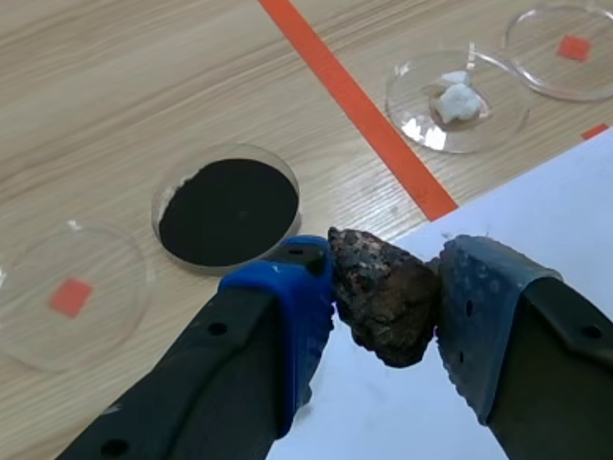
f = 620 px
From where the picture was taken, the rough brown mineral @ (378, 290) is about fifteen centimetres away.
The depth of the surface at (205, 73) exceeds that of the surface at (5, 331) by ten centimetres.
Straight-line distance, the rough brown mineral @ (378, 290) to the surface at (224, 62): thirty-four centimetres.
In terms of distance to the camera, between the surface at (74, 207) and the surface at (197, 457) the larger belongs to the surface at (74, 207).
Along the camera's viewing axis, the surface at (224, 62) is forty-five centimetres out.
Looking at the surface at (473, 95) and the surface at (601, 278), the one further back is the surface at (473, 95).
